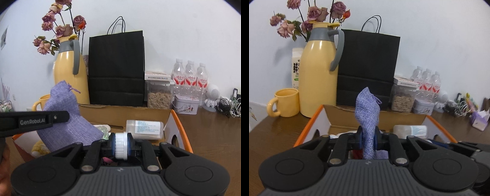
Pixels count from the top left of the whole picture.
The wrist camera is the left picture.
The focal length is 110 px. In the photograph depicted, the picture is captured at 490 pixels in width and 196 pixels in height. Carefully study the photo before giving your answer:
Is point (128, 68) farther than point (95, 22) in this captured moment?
No

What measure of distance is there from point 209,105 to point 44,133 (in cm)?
65.1

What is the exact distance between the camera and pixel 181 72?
1.478 feet

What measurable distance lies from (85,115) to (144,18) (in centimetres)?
53.2

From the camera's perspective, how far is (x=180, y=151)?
0.071 metres

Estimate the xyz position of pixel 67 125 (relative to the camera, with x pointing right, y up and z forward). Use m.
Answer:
(-0.087, -0.028, 0.167)

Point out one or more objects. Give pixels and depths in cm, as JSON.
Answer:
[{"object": "brown table", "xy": [211, 135], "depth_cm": 26.1}, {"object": "tin", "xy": [185, 105], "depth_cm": 40.1}, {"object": "white ribbed cap", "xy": [120, 145], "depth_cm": 10.5}, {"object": "white label", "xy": [144, 127], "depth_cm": 23.5}, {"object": "black paper bag", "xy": [116, 68], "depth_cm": 45.2}]

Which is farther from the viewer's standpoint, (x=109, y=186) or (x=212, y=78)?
(x=212, y=78)

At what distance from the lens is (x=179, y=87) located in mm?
459

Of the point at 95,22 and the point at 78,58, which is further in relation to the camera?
the point at 95,22

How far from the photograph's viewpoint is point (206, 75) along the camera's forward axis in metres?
0.404

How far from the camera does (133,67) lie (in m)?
0.428

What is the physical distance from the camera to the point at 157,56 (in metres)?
0.484

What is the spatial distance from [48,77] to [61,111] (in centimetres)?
75.1

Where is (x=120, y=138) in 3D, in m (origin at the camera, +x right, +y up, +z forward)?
(-0.001, -0.030, 0.110)

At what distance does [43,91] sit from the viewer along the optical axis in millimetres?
766

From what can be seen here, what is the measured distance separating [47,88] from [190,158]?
0.951 m

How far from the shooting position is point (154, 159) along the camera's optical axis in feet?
0.212
